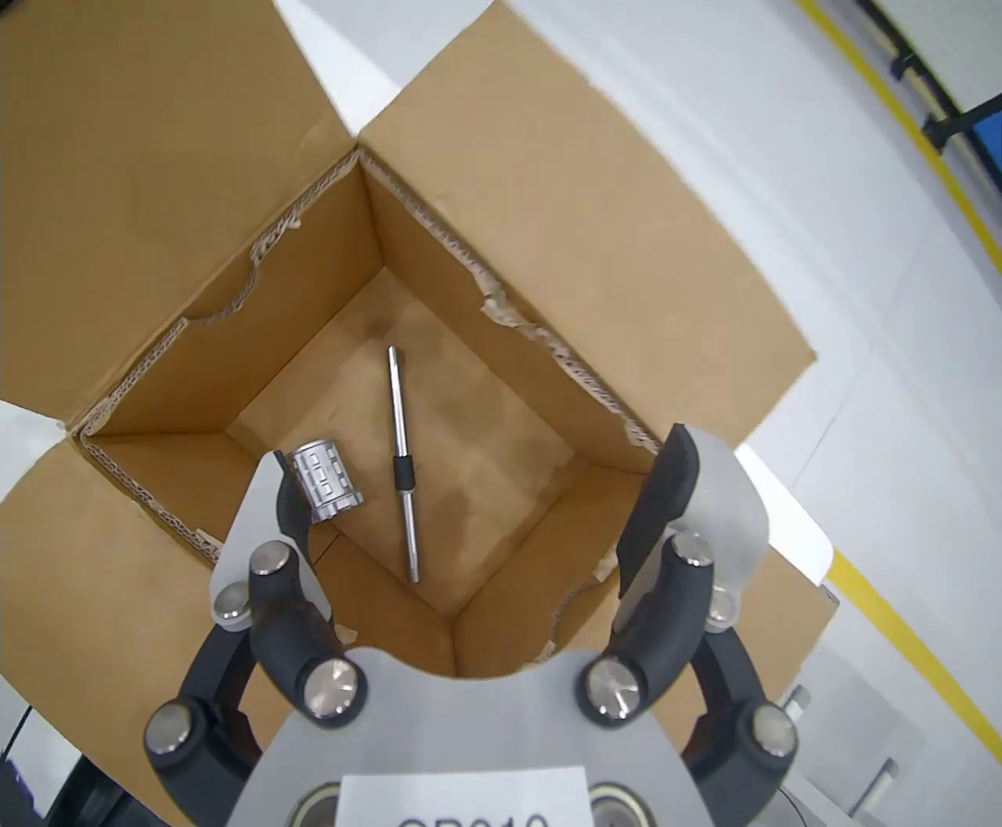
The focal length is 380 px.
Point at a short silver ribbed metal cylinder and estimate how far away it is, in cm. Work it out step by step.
Location: (323, 481)
Opposite edges: (313, 441), (338, 512)
Span in pixels = √((338 − 313)² + (512 − 441)²) = 75 px
True span ≈ 6.3 cm
Depth = focal length × true span / span in pixels = 380 × 6.3 / 75 = 31.9 cm
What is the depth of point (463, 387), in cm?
37.8
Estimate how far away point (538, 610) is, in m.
0.28
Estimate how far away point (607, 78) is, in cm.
104.8
